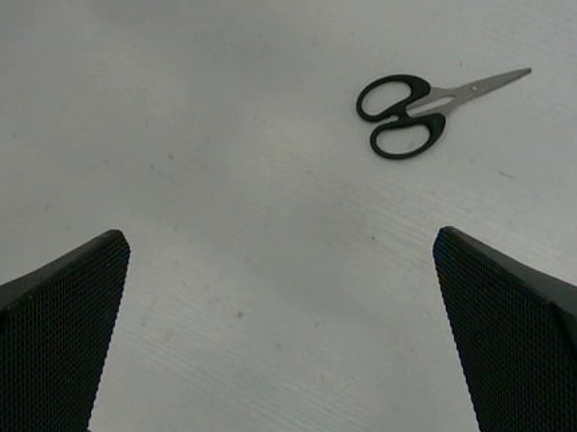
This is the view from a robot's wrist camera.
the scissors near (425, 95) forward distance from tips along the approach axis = 18 cm
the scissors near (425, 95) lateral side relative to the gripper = right
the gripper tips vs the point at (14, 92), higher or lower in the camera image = lower
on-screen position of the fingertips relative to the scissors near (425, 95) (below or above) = below
